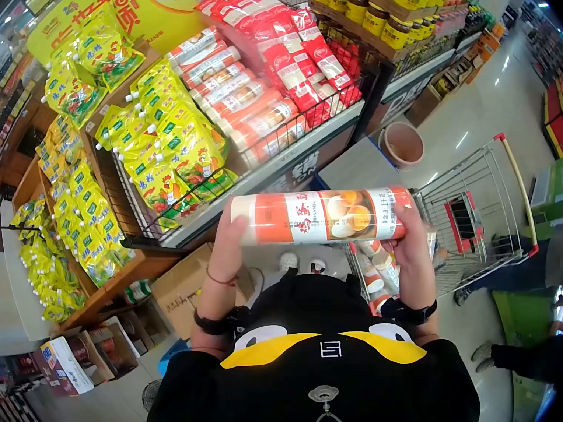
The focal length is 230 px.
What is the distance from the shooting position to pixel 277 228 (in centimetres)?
27.7

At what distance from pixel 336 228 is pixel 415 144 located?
1.257 metres

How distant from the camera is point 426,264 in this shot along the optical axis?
0.278 meters

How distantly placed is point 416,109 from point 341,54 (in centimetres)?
118.5

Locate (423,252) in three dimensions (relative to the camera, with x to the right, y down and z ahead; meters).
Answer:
(0.202, 0.059, 0.270)

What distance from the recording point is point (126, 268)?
655 mm

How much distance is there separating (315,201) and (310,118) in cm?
47.7

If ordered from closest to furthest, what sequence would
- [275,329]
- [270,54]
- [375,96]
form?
[275,329]
[270,54]
[375,96]

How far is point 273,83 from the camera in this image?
27.52 inches

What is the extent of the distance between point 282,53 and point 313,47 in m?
0.123

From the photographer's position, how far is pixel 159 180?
652 mm

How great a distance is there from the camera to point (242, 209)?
28.2cm

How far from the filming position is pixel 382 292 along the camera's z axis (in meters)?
0.770

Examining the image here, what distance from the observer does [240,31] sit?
60.3 cm

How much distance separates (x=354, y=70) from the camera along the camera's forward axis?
2.364 ft

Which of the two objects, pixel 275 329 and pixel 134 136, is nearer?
pixel 275 329

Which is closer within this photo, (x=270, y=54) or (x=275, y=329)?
(x=275, y=329)

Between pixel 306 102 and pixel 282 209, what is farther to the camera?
pixel 306 102

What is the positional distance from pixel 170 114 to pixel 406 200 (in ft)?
2.262

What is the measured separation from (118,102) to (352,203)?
81.7 centimetres

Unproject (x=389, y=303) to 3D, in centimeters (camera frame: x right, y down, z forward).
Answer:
(19.0, 16.1, 33.9)

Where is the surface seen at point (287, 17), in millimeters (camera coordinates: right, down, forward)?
(35, -700, 597)

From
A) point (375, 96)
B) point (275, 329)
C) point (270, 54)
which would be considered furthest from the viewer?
point (375, 96)
